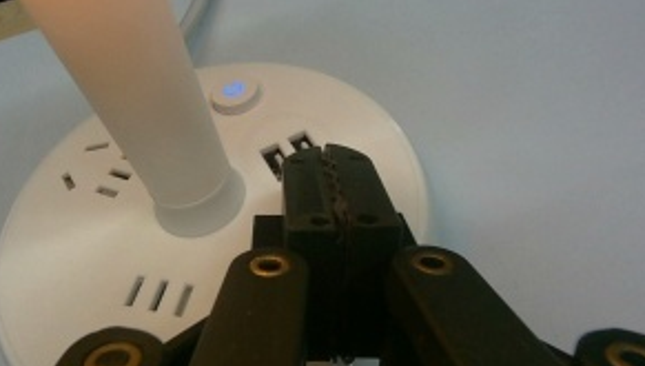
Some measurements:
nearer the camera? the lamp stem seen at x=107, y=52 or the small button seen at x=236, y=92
the lamp stem
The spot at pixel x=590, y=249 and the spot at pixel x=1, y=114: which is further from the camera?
the spot at pixel x=1, y=114
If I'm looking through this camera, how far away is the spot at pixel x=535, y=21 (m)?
about 0.199m
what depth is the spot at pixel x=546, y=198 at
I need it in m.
about 0.148m
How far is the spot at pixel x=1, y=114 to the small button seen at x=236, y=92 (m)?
about 0.134m
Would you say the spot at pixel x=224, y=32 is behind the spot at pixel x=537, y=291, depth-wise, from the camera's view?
yep
